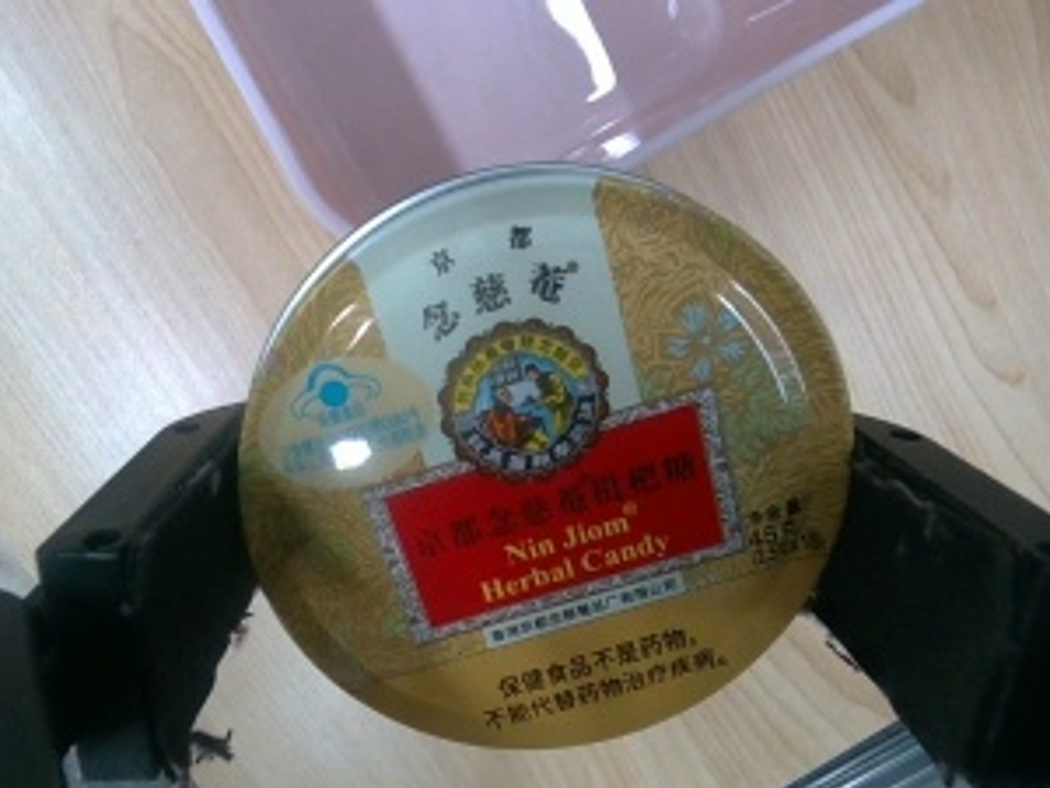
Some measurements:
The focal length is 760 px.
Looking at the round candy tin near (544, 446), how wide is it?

about 7 cm

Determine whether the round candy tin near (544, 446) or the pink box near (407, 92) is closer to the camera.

the round candy tin

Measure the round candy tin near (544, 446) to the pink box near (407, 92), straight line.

about 20 cm

